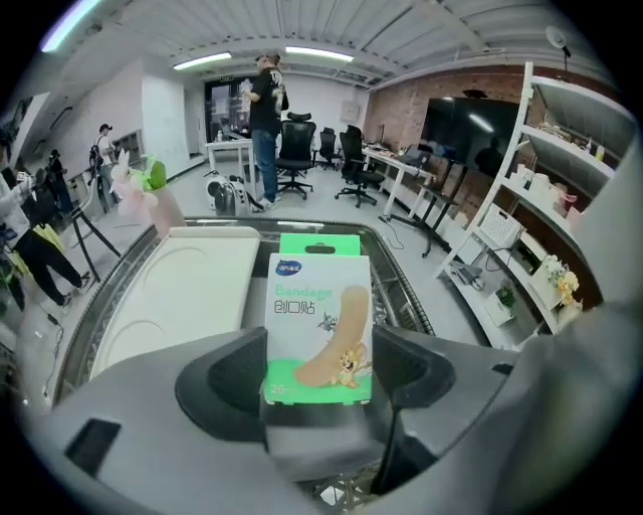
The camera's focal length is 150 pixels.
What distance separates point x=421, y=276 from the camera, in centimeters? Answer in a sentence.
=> Measured from the camera, point x=421, y=276 is 120.8cm away.
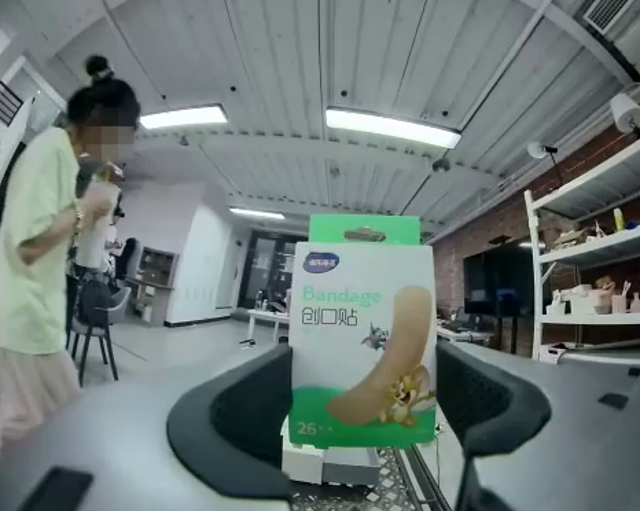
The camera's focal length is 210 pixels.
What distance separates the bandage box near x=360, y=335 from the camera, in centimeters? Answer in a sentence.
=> Measured from the camera, the bandage box near x=360, y=335 is 7.6cm away.
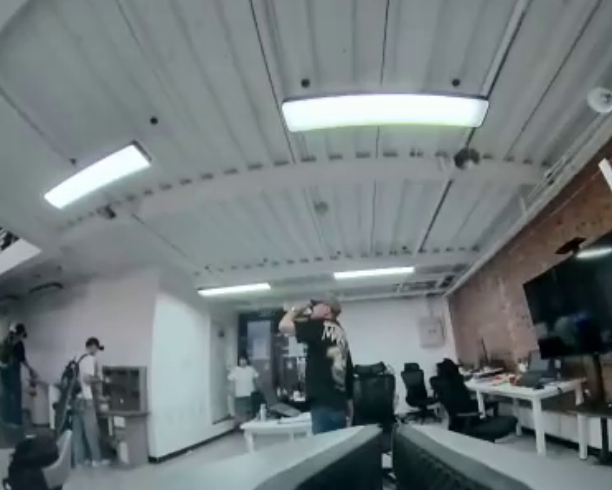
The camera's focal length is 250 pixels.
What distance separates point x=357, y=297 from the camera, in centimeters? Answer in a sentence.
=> Measured from the camera, point x=357, y=297 is 469.2cm away.
